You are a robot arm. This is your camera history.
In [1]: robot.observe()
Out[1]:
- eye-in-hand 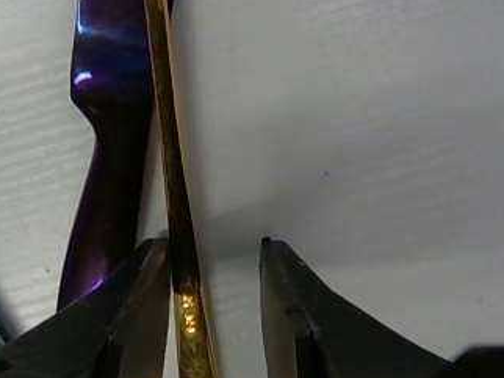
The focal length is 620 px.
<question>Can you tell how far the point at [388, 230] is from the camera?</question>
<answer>5.9 inches</answer>
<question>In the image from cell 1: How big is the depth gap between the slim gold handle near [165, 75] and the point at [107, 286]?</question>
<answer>0.9 inches</answer>
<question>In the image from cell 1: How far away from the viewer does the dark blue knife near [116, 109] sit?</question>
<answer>5.3 inches</answer>
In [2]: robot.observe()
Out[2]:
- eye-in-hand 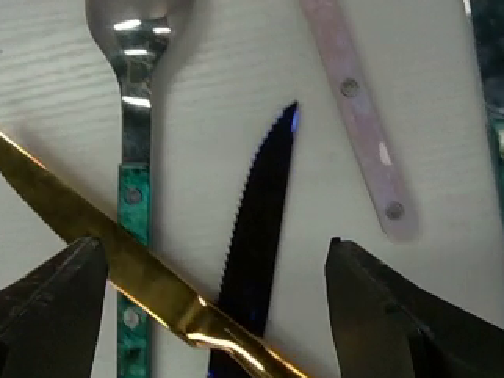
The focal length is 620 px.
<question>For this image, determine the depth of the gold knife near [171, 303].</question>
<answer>8.9 inches</answer>
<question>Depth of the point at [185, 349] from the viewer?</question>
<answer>9.3 inches</answer>
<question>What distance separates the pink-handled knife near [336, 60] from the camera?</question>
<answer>8.6 inches</answer>
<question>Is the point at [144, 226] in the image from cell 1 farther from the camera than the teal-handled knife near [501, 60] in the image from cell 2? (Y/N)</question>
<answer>N</answer>
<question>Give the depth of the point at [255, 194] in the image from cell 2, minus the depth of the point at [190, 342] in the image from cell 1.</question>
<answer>2.8 inches</answer>
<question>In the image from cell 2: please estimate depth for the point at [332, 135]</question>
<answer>8.9 inches</answer>
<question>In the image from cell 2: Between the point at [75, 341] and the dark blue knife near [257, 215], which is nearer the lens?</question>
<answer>the point at [75, 341]</answer>
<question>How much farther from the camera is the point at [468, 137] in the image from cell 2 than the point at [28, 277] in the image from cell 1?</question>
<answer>2.8 inches</answer>
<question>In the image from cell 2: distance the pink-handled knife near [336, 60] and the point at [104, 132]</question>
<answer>3.6 inches</answer>
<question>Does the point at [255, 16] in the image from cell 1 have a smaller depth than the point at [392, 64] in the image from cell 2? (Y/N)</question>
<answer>Y</answer>
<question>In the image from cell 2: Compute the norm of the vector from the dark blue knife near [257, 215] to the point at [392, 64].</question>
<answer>2.8 inches</answer>
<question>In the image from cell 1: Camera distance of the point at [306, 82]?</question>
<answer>5.3 inches</answer>
